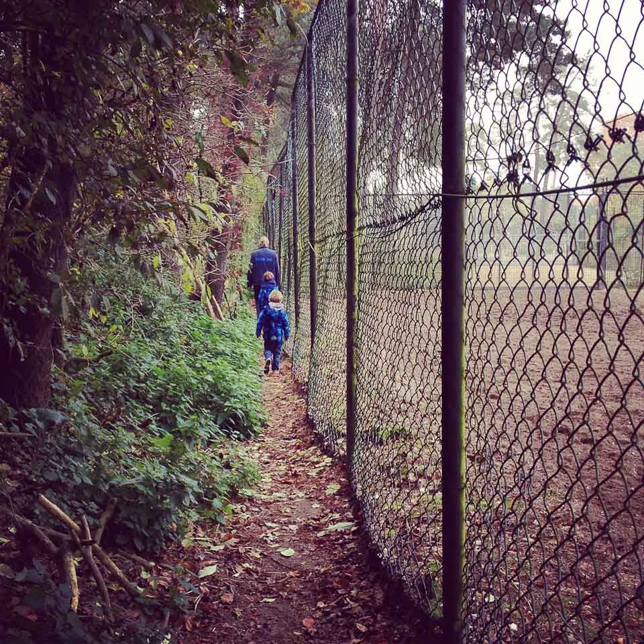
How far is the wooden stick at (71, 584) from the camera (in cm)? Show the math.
Edge pixels: (67, 550), (75, 612)
Actual size ≈ 28.9 cm
Apparent size = √((75 − 67)² + (612 − 550)²) = 63 px
Focal length ≈ 620 px
Distance from the camera = focal length × actual size ÷ apparent size = 620 × 28.9 ÷ 63 = 284.4 cm
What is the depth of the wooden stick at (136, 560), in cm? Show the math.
Edge pixels: (119, 552), (154, 567)
Actual size ≈ 21.2 cm
Apparent size = √((154 − 119)² + (567 − 552)²) = 38 px
Distance from the camera = focal length × actual size ÷ apparent size = 620 × 21.2 ÷ 38 = 345.9 cm
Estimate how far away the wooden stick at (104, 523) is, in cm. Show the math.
Edge pixels: (114, 498), (94, 542)
Actual size ≈ 27.2 cm
Apparent size = √((114 − 94)² + (542 − 498)²) = 48 px
Distance from the camera = focal length × actual size ÷ apparent size = 620 × 27.2 ÷ 48 = 351.3 cm
